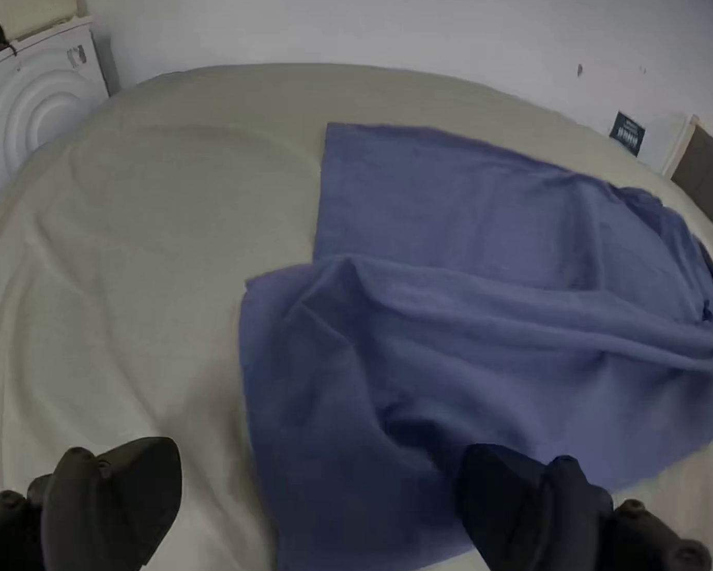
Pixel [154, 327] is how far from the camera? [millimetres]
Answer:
133 millimetres
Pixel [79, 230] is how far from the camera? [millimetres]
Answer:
179 millimetres
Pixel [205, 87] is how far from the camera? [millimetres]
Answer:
477 millimetres
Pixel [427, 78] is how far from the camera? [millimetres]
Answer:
632 millimetres
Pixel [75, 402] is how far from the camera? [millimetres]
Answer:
99 millimetres
